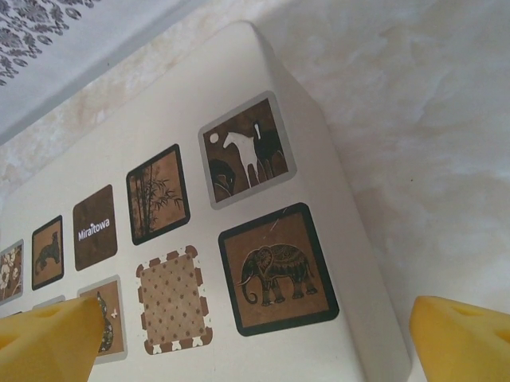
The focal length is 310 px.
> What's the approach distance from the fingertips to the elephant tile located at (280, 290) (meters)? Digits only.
0.014
